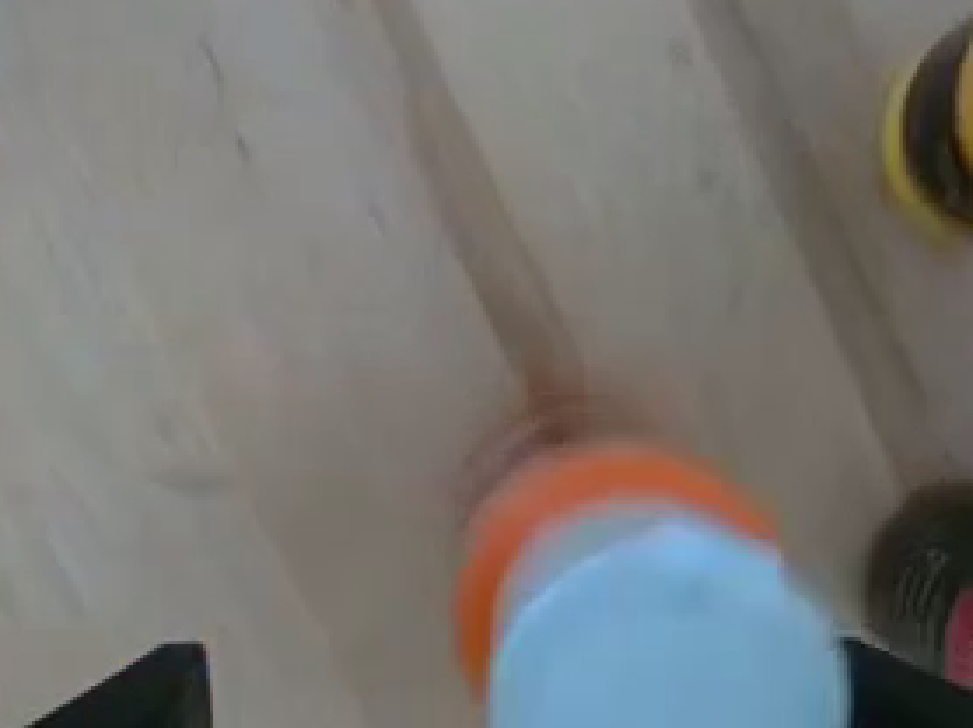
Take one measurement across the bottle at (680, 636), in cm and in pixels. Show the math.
True size ~ 2.6 cm
Opposite edges: (481, 696), (806, 599)
Size in the image = sqrt((806 - 481)**2 + (696 - 599)**2) = 339 px
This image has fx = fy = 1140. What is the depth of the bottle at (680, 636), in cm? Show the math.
Distance = focal length * true size / size in the image = 1140 * 2.6 / 339 = 8.7 cm
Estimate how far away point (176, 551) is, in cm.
18.6
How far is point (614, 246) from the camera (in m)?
0.176
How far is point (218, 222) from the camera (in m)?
0.178
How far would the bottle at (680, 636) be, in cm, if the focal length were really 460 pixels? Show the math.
Distance = focal length * true size / size in the image = 460 * 2.6 / 339 = 3.5 cm
